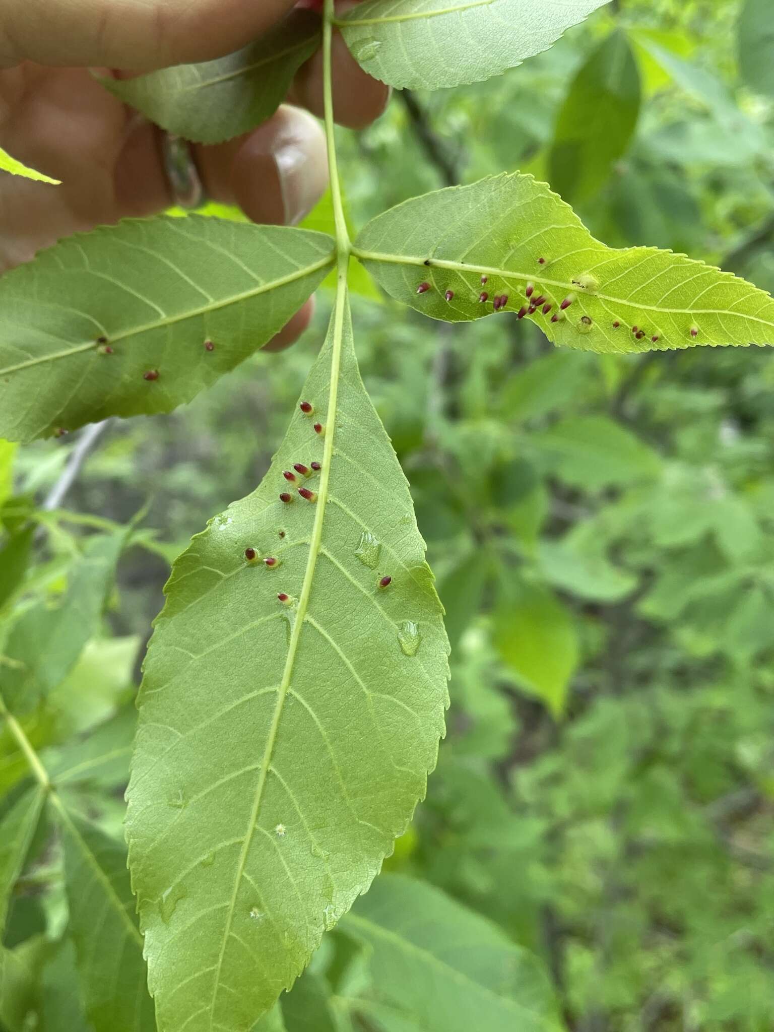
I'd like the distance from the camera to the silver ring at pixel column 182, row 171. Around 17.9 centimetres
